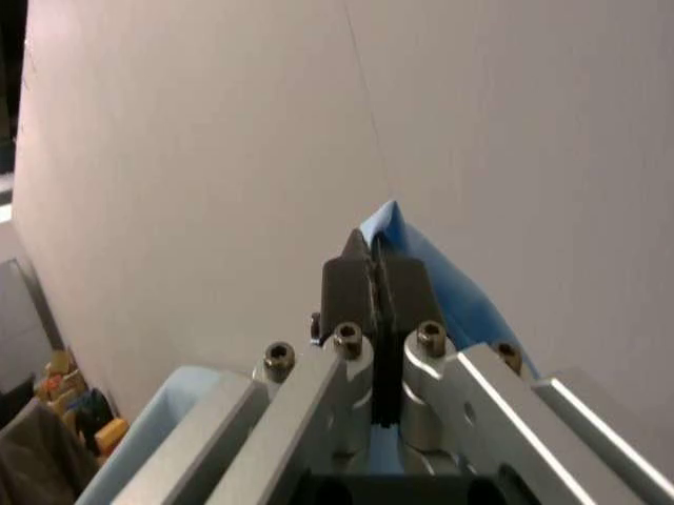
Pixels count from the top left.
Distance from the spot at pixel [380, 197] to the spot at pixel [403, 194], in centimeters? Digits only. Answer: 3.9
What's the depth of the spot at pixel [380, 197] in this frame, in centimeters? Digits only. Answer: 54.6
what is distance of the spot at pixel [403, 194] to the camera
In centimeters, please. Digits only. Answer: 52.4
